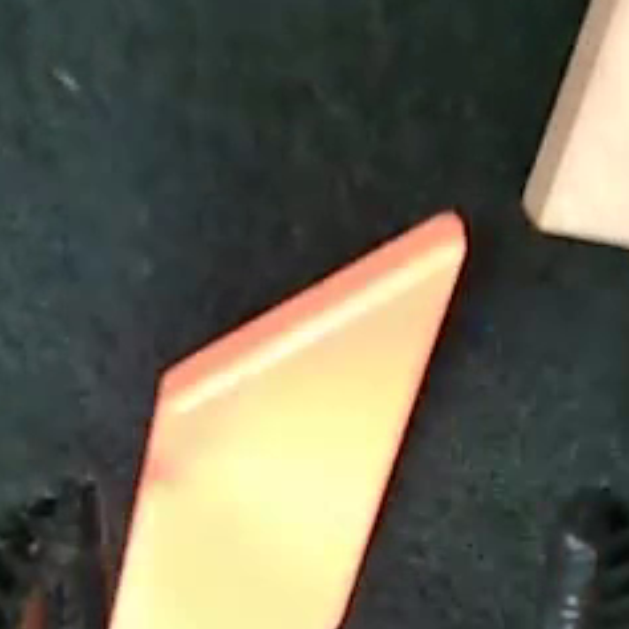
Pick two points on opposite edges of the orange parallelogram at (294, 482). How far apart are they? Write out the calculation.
Physical size ≈ 2.6 cm
Edges: (151, 434), (378, 510)
Size in the image = √((378 - 151)² + (510 - 434)²) = 239 px
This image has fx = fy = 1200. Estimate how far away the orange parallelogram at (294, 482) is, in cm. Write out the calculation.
Distance from the camera = focal length · physical size / size in the image = 1200 · 2.6 / 239 = 13.1 cm
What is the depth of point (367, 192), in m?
0.122
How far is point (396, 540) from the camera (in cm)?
14.1
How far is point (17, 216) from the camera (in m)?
0.125
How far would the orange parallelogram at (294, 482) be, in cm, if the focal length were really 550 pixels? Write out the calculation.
Distance from the camera = focal length · physical size / size in the image = 550 · 2.6 / 239 = 6.0 cm
